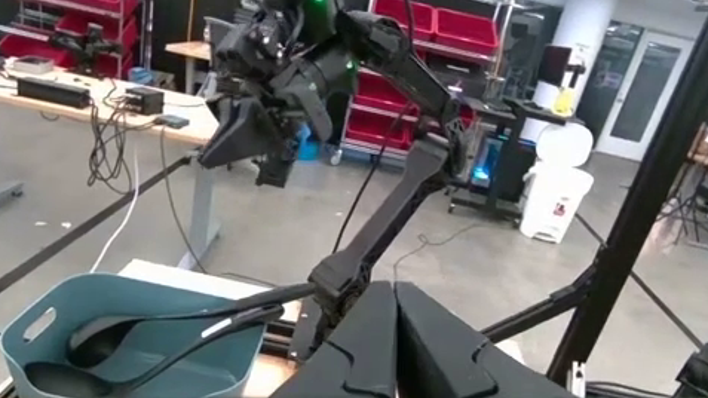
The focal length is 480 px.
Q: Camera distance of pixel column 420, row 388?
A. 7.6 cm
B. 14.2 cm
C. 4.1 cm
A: A
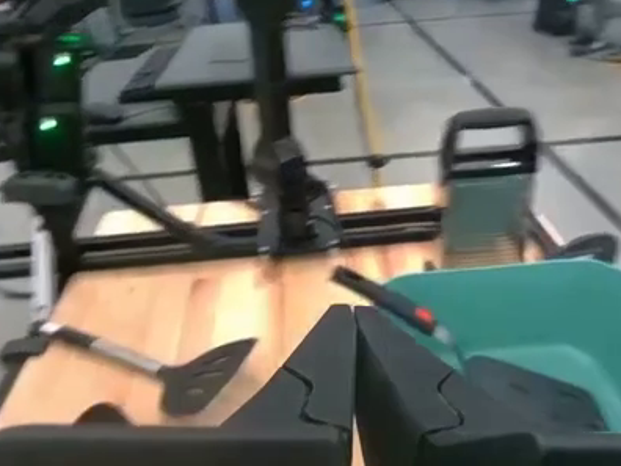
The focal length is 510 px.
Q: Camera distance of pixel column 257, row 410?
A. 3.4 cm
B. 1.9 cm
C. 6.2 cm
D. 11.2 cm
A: C
